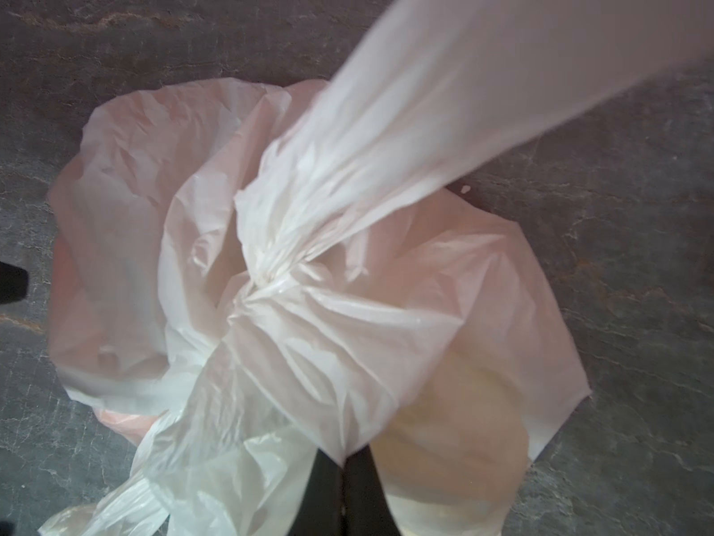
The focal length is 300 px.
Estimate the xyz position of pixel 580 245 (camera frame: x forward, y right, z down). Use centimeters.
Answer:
(22.8, 16.1, -1.5)

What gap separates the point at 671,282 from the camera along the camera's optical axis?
22.3cm

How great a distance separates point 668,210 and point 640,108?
0.076m

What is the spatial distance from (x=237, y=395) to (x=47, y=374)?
245 millimetres

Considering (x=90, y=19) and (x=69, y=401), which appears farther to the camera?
(x=90, y=19)

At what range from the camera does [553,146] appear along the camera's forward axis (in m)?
0.239

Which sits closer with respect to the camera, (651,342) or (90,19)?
(651,342)

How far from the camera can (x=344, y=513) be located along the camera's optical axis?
0.066 meters

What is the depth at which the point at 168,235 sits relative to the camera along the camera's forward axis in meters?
0.093

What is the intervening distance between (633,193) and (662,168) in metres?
0.029

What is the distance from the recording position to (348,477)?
0.070 metres

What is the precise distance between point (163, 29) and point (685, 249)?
452mm

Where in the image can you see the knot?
[273, 278]

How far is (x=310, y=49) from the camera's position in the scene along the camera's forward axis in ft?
0.837

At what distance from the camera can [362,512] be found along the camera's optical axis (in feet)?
0.200

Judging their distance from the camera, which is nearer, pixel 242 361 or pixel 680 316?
pixel 242 361

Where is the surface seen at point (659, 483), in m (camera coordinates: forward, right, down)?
(0.205, 0.191, 0.127)

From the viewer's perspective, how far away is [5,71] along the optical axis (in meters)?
0.258
